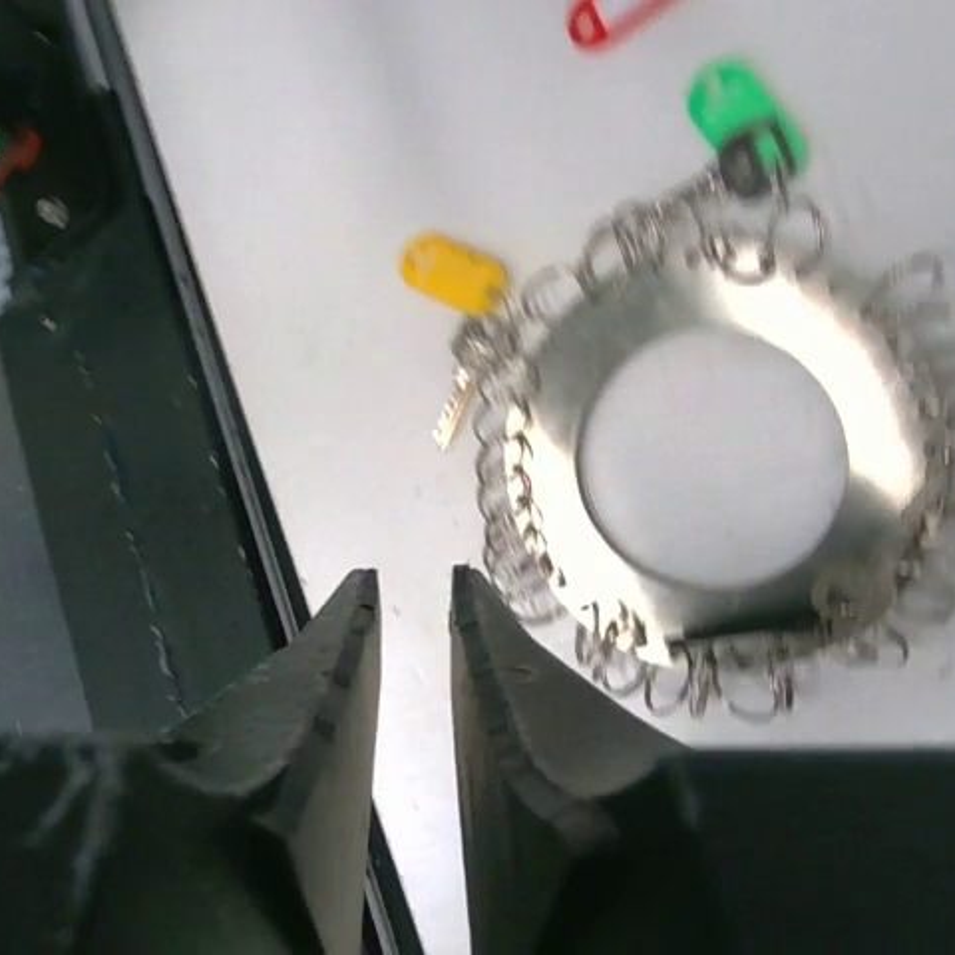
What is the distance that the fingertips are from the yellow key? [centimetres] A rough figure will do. Around 20 centimeters.
